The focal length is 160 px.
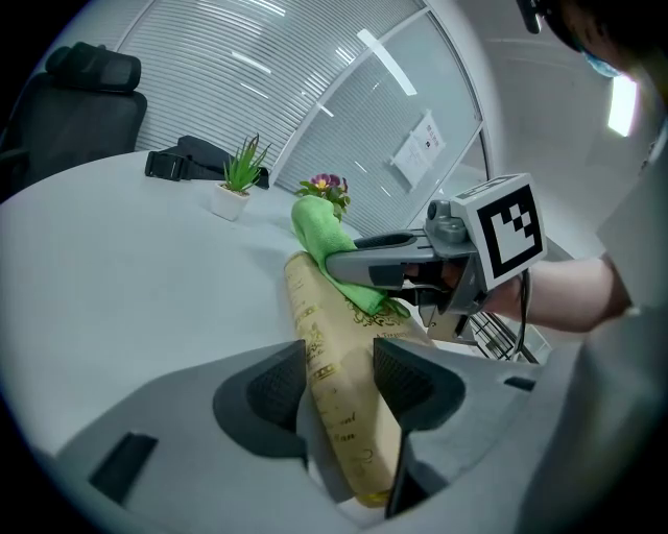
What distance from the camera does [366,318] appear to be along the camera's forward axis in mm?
141

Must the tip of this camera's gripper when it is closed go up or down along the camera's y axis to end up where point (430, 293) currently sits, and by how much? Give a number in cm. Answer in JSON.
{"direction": "up", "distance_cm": 2.4}

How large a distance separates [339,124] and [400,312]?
0.89m

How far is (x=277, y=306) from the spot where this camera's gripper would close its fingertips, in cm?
8.0

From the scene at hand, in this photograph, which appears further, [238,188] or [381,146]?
[381,146]

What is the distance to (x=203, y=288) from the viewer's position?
0.365 ft

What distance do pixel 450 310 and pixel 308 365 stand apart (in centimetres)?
11.8

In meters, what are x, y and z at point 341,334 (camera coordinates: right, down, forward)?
(0.004, 0.051, 0.110)

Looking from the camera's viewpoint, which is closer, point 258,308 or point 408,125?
point 258,308

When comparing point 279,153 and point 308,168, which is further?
point 308,168

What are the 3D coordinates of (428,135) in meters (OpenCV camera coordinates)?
(0.623, -0.881, 0.794)

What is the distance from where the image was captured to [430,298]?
0.459 feet

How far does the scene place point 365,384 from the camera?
9.1cm

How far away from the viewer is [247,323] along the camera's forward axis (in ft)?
0.38

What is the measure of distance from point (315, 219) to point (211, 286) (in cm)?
11.8

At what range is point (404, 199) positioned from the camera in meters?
1.09

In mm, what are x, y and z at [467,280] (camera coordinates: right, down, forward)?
(93, 11, 93)

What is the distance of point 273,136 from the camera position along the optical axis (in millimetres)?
563

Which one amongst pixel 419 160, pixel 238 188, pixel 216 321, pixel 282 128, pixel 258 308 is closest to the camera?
pixel 216 321

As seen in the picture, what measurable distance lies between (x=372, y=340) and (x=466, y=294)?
0.274ft

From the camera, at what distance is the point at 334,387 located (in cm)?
7.9

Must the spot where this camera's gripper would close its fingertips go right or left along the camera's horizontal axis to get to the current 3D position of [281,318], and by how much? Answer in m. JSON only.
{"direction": "left", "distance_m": 0.060}

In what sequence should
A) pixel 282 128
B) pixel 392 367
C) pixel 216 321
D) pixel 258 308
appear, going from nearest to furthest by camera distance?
pixel 392 367 → pixel 216 321 → pixel 258 308 → pixel 282 128

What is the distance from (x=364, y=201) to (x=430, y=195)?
661mm

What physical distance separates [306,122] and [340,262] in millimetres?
780

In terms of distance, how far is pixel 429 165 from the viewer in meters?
0.95

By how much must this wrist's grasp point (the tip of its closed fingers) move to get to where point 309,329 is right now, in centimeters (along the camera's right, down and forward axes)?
(-2.8, -0.4, 0.3)
